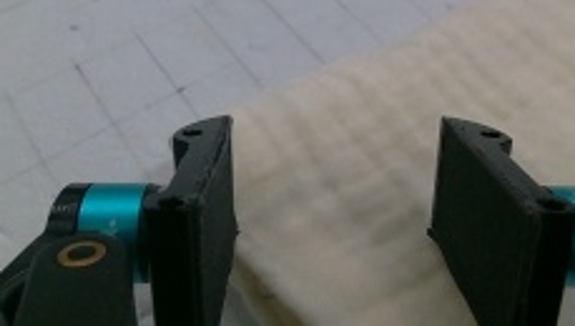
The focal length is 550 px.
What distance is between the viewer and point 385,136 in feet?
0.401

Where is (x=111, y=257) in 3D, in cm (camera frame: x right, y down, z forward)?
(-2.1, 1.1, 6.6)

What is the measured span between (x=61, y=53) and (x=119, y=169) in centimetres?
4.3

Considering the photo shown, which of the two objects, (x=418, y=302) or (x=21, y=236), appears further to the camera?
(x=21, y=236)

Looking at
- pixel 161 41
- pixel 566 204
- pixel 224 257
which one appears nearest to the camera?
pixel 566 204

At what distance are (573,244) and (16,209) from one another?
0.384 feet

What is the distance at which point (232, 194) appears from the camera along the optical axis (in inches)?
3.76

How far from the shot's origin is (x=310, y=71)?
155 mm

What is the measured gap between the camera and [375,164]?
11.6cm

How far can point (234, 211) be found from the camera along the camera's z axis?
4.22 inches

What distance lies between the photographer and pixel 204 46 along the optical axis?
15.8 cm

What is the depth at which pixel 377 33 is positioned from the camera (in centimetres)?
16.4

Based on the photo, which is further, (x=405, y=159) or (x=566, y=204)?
(x=405, y=159)

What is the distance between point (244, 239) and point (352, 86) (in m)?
0.052

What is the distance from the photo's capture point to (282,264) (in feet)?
0.325

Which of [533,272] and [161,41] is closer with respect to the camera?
[533,272]

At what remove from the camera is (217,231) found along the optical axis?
0.275ft

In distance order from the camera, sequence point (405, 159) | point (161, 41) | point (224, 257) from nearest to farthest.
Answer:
point (224, 257), point (405, 159), point (161, 41)

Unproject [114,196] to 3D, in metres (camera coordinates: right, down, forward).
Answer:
(-0.025, 0.005, 0.079)

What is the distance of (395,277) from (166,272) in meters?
0.043

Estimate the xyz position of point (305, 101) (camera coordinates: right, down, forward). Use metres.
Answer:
(0.004, -0.015, 0.130)

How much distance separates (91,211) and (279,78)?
3.37 inches
